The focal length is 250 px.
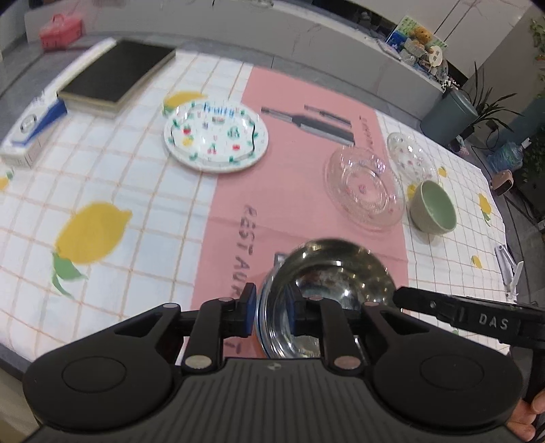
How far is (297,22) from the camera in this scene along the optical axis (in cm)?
105.4

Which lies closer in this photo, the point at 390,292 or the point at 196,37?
the point at 390,292

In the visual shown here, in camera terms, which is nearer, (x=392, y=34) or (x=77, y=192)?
(x=77, y=192)

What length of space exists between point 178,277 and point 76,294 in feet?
0.399

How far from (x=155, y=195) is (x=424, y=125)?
1.785m

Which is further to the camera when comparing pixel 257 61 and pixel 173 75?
pixel 257 61

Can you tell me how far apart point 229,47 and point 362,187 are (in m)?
1.321

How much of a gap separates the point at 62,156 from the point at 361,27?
71.89 inches

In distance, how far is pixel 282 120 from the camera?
0.399 meters

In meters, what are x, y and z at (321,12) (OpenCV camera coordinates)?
(0.312, -1.385, 1.176)

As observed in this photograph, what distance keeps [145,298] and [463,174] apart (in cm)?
79.1

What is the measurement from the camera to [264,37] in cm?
115.5

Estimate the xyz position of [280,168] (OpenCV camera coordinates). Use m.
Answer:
(0.010, -0.084, 0.352)

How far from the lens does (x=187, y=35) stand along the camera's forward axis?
3.706ft

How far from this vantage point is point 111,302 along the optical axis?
0.216 m

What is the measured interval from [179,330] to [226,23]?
5.109 ft

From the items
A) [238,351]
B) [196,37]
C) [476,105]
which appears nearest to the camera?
[238,351]

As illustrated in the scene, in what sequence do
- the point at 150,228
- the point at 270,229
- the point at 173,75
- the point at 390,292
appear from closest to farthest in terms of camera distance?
the point at 390,292 < the point at 150,228 < the point at 270,229 < the point at 173,75

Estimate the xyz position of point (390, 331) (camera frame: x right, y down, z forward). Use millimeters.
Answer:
(38, 33, 71)

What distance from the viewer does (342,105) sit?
48.4cm

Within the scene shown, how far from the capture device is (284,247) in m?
0.303

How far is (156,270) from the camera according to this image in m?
0.247

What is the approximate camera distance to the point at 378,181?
409 millimetres
